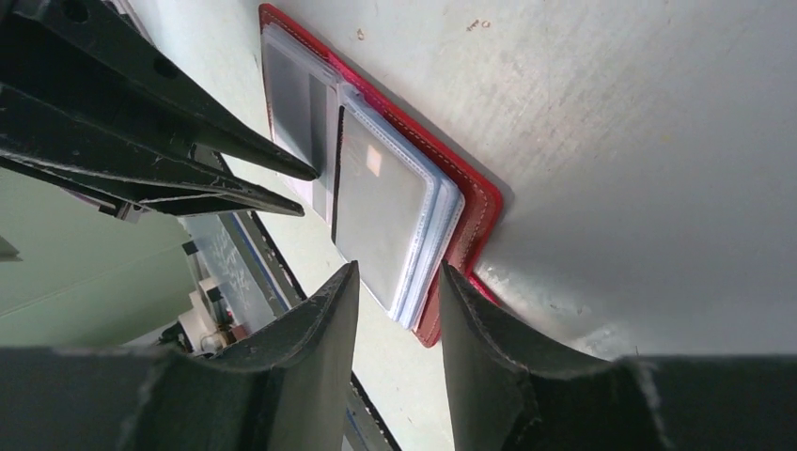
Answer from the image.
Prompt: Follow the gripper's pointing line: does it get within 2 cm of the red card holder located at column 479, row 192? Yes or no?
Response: no

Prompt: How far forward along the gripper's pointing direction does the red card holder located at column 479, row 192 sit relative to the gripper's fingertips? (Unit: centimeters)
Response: 1.0 cm

